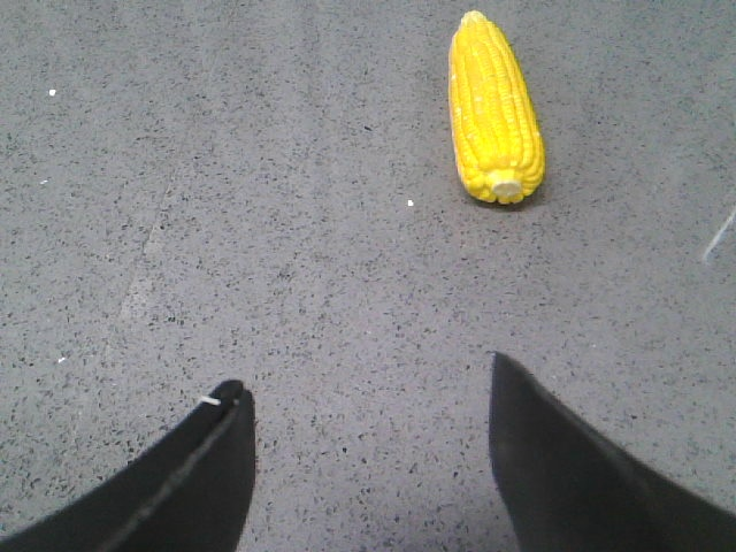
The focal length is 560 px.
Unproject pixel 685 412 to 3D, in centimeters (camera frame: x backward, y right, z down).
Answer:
(-27.7, 15.6, 7.2)

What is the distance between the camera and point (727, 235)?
13.46 inches

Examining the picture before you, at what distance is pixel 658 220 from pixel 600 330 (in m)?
0.09

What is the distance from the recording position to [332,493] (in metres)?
0.25

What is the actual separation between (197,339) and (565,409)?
0.775ft

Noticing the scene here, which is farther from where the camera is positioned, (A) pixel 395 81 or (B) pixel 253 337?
(A) pixel 395 81

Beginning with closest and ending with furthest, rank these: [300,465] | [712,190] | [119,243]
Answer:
[300,465] → [119,243] → [712,190]

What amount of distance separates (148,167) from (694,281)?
33.8cm

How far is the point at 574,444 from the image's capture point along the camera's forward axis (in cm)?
8.4

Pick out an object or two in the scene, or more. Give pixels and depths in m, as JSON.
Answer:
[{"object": "corn", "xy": [493, 110], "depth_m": 0.339}]

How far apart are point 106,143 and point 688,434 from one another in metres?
0.38

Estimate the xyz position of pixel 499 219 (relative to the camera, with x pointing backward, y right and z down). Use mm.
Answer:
(-349, 83, -27)

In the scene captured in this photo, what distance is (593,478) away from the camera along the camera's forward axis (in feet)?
0.25

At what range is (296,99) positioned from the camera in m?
0.41

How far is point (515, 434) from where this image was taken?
0.10 m

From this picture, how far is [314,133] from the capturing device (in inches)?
15.44

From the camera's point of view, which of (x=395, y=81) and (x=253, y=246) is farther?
(x=395, y=81)

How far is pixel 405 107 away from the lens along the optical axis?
410 mm
